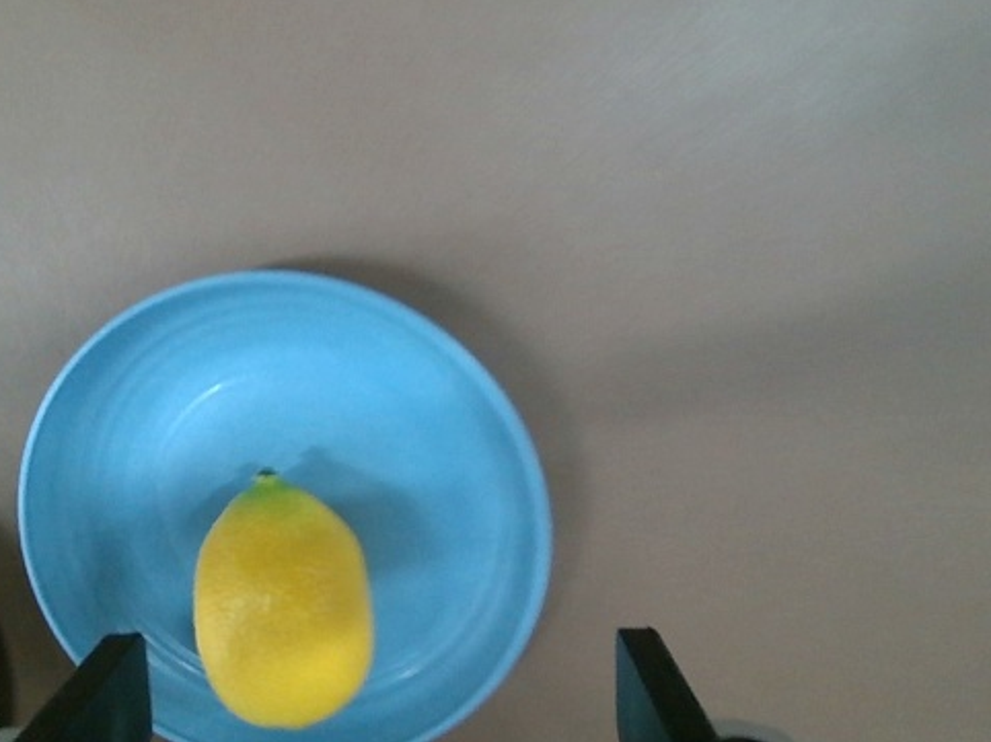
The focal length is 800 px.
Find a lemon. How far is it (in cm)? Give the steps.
Location: (284, 601)
Edges: (283, 481), (283, 728)
Size in the image = 728 - 481 = 247 px
Actual size ≈ 8.2 cm
Depth = focal length * actual size / size in the image = 800 * 8.2 / 247 = 26.6 cm
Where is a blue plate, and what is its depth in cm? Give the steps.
Location: (391, 391)
Edges: (84, 346), (490, 694)
Size in the image = sqrt((490 - 84)^2 + (694 - 346)^2) = 535 px
Actual size ≈ 19.7 cm
Depth = focal length * actual size / size in the image = 800 * 19.7 / 535 = 29.5 cm
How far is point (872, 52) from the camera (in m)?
0.266
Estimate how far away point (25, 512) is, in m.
0.294
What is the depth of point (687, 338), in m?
0.289
